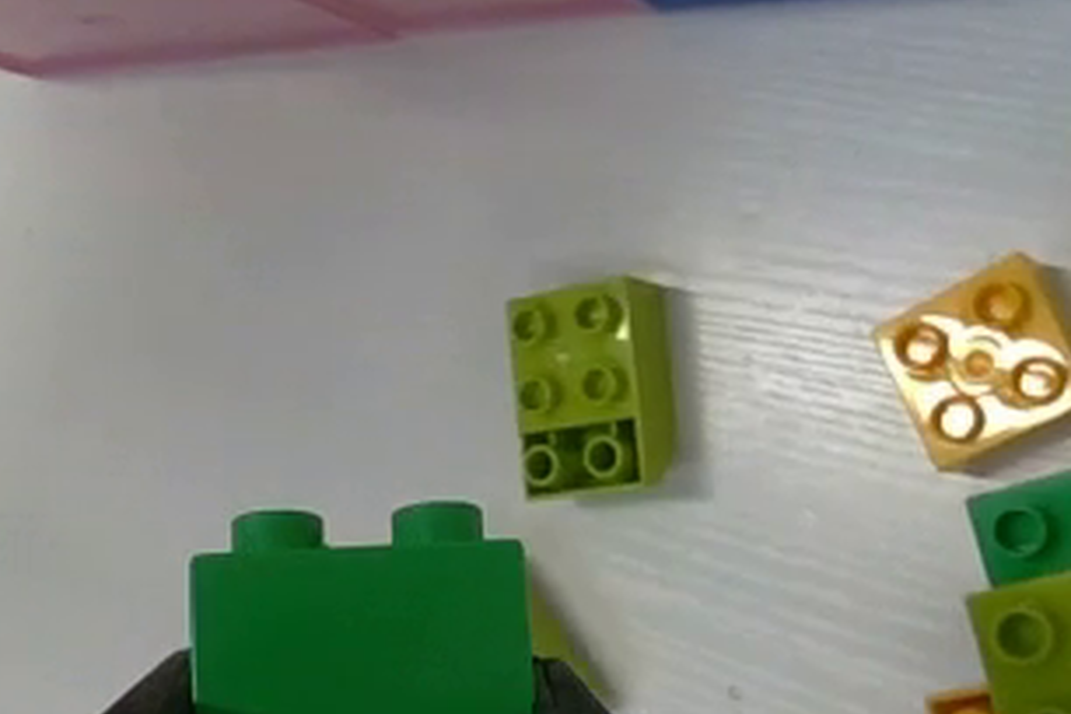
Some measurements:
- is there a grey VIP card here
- No.
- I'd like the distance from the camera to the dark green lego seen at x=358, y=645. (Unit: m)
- Approximately 0.133 m.
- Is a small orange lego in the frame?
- Yes.
